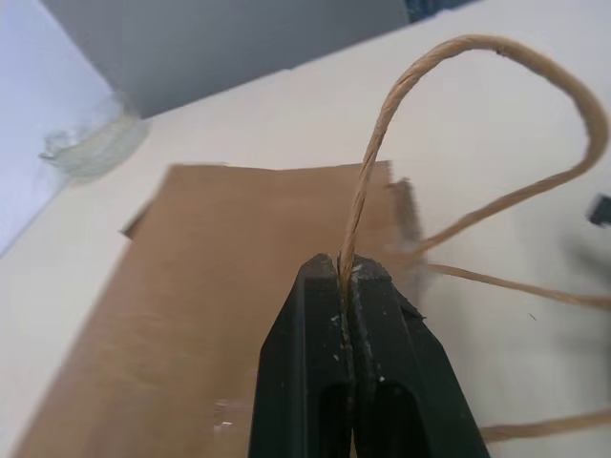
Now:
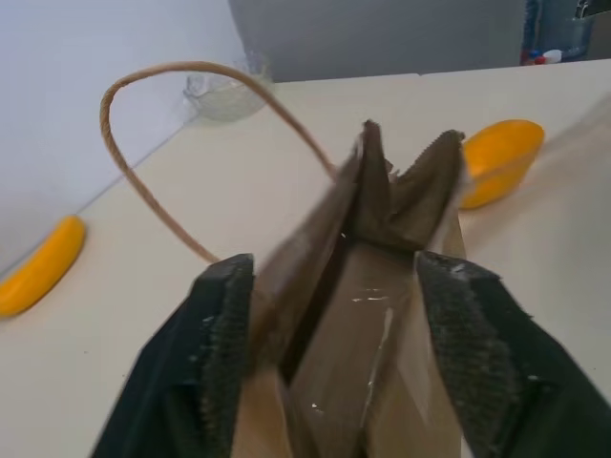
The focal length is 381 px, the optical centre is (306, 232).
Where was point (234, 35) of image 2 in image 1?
[93, 78]
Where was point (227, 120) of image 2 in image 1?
[100, 173]
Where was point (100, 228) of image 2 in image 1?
out of view
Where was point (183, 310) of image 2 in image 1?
on the gripper
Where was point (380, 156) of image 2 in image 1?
moved
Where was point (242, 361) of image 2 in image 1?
on the gripper
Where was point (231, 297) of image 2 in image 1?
on the gripper
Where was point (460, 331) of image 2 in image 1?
on the gripper
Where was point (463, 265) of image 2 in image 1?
on the gripper
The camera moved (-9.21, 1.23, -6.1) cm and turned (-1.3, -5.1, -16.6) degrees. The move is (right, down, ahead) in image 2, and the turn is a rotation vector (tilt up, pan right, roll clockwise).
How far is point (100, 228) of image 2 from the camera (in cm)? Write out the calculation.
In image 1: out of view, so can't triangulate
Depth by eye ≈ 53.1 cm
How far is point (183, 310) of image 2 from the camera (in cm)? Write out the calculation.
In image 1: it moves with the camera, so can't triangulate
Depth by eye ≈ 7.3 cm
